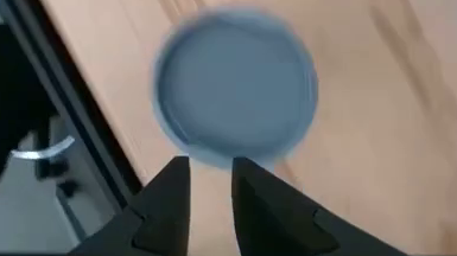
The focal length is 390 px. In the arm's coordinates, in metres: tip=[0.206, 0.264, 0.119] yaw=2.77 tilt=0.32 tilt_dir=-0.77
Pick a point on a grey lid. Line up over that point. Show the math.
Grey lid: at (235, 75)
Going straight down, the gripper lands at: (242, 122)
Error right in the image ≈ -0.003 m
Error up in the image ≈ 0.019 m
Image right, in the arm's axes = (cos(yaw), sin(yaw)) = (cos(2.77), sin(2.77)) = (-0.932, 0.363)
Image up, in the arm's axes = (-sin(yaw), cos(yaw)) = (-0.363, -0.932)
Move = error right · image right + error up · image up = -0.003 · (-0.932, 0.363) + 0.019 · (-0.363, -0.932) = (-0.004, -0.019) m
Goal = tip + move = (0.206, 0.264) + (-0.004, -0.019) = (0.202, 0.245) m
Length of the move = √((-0.004)² + (-0.019)²) = 0.019 m
Lined up already (within 0.02 m)? 0.019 < 0.02, so yes
